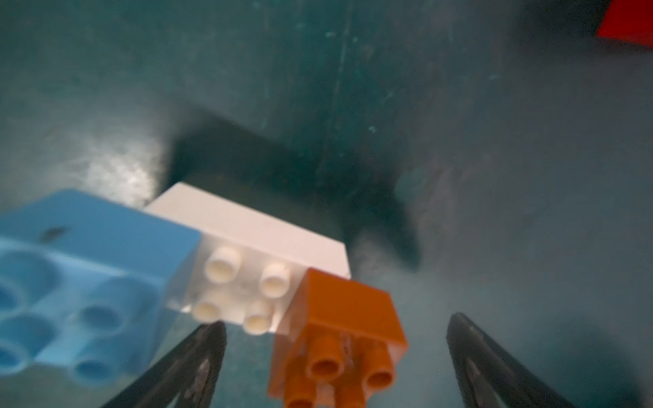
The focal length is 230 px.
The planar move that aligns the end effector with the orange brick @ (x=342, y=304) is 0.003 m to the right and 0.031 m up.
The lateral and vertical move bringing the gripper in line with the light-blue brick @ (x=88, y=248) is 0.052 m to the left and 0.057 m up.
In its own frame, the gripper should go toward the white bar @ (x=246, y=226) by 0.028 m to the left and 0.047 m up.
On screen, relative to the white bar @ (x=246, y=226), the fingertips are lower.
